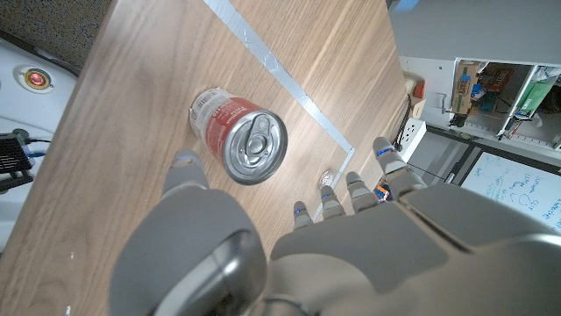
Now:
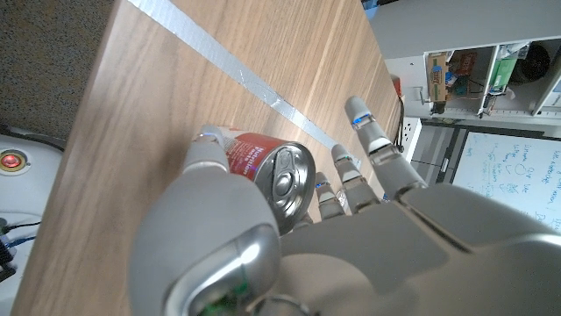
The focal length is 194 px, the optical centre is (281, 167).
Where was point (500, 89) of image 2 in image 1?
[526, 114]
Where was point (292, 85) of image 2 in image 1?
[294, 56]
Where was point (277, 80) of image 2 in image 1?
[279, 47]
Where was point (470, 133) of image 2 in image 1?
[483, 153]
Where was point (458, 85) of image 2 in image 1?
[484, 101]
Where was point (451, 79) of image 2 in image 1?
[479, 93]
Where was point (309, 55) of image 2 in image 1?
[316, 31]
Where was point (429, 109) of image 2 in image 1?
[449, 120]
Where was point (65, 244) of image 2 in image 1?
[77, 142]
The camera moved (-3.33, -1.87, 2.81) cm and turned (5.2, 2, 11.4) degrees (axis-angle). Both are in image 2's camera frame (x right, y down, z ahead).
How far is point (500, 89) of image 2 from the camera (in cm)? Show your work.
Match in image 1: (526, 114)
Lens distortion: small, but non-square pixels can throw off triangulation
Depth ≈ 146.6 cm
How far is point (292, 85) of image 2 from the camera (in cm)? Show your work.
Match in image 1: (294, 56)
Lens distortion: small, but non-square pixels can throw off triangulation
Depth ≈ 26.3 cm
